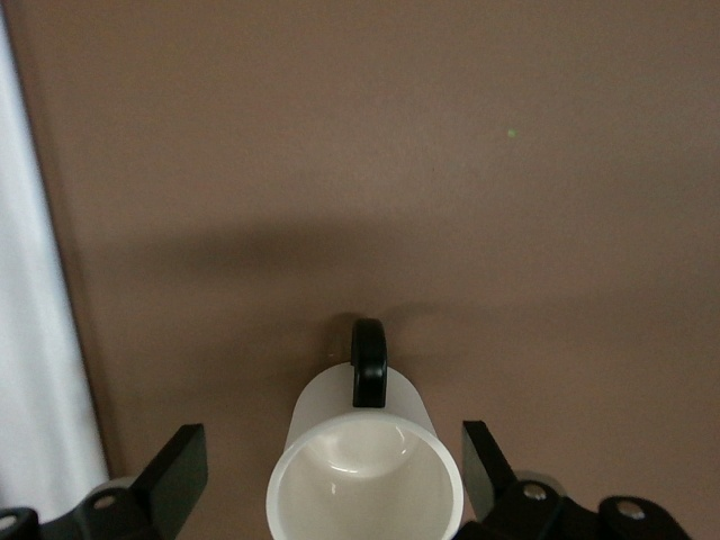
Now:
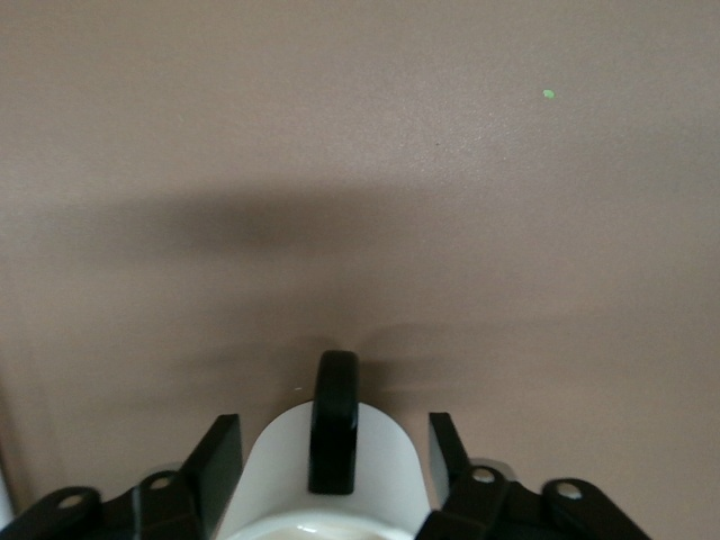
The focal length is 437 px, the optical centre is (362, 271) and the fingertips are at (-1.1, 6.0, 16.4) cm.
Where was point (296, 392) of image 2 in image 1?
[331, 356]
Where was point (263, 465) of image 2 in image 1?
[310, 408]
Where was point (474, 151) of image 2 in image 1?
[459, 174]
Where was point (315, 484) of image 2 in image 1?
[358, 400]
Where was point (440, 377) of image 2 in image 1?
[452, 343]
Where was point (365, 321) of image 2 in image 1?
[385, 299]
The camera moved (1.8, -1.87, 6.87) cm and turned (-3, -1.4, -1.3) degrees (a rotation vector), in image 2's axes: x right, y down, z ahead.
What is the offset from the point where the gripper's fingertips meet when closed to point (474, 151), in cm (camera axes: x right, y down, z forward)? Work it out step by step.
Match in image 1: (459, 174)
Lens distortion: small
With the camera's turn undone = (459, 174) rotated by (3, 1.4, 1.3) degrees = (474, 151)
Shift in x = 474 - 474 = 0 px, too small to triangulate
Depth: about 19.6 cm
Right of the camera = (x - centre x) * depth / focal length = (474 - 362) * 19.6 / 437 = 5.0 cm
Down from the camera = (y - centre y) * depth / focal length = (151 - 271) * 19.6 / 437 = -5.4 cm
From the fingertips = (right, down, depth) - fingertips = (5.0, -5.4, 19.6) - (-1.1, 6.0, 16.4) = (6.1, -11.4, 3.2) cm
Would closing now pinch that exact spot? no
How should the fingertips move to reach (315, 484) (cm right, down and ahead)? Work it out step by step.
Match in image 1: (358, 400)
Lens distortion: small
With the camera's turn undone = (358, 400) rotated by (3, 1.4, 1.3) degrees = (366, 375)
Shift in y = 375 - 484 = -109 px
Pixels from centre = 375 - 271 = 104 px
Depth = (focal length * move down - pixels from centre * move ahead) / shift = (437 * (-1.87) - 104 * 6.87) / (-109) = (-817.19 - 714.48) / (-109) = -1531.67 / (-109) = 14.1 cm
Right of the camera = (x - centre x) * depth / focal length = (315 - 362) * 14.1 / 437 = -1.5 cm
Down from the camera = (y - centre y) * depth / focal length = (484 - 271) * 14.1 / 437 = 6.9 cm
From the fingertips = (right, down, depth) - fingertips = (-1.5, 6.9, 14.1) - (-1.1, 6.0, 16.4) = (-0.4, 0.9, -2.3) cm
Would closing now pinch that exact spot? yes
